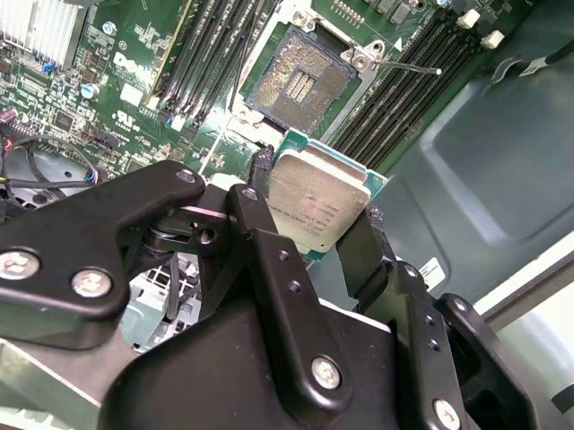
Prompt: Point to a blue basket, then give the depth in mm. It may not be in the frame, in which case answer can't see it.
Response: can't see it

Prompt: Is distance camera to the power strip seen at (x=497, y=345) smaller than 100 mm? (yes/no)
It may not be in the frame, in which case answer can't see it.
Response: can't see it

